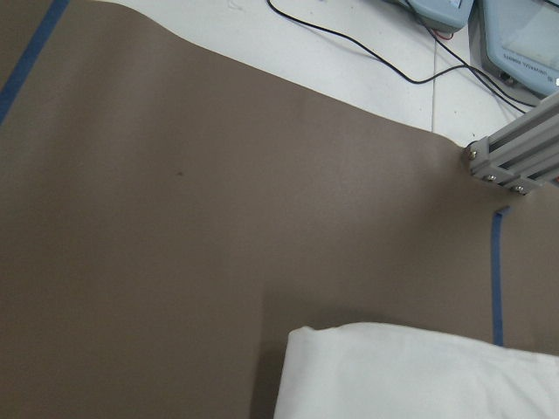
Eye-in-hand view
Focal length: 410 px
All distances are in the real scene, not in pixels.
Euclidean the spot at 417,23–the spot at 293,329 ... 41.6 cm
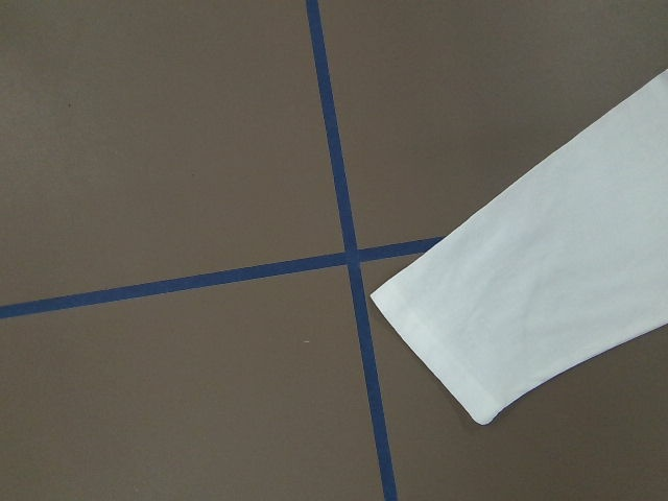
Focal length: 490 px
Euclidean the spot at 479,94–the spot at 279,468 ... 33.2 cm
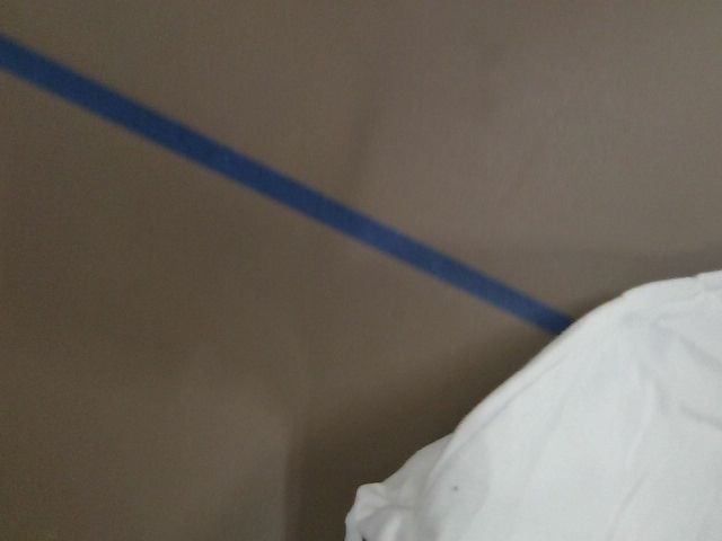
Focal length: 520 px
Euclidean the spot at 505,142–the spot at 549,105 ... 2.6 cm
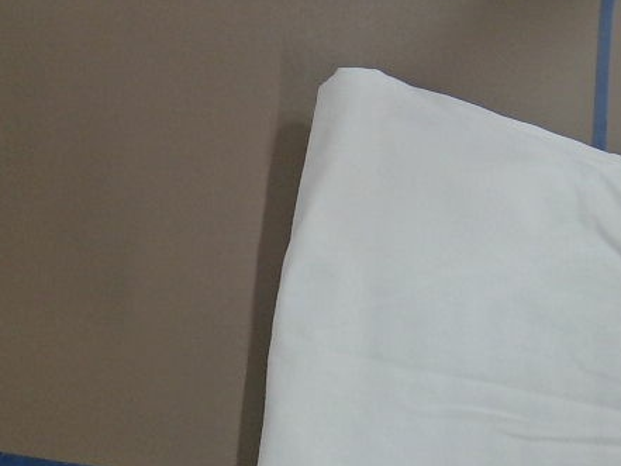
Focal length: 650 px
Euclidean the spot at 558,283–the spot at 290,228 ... 15.5 cm
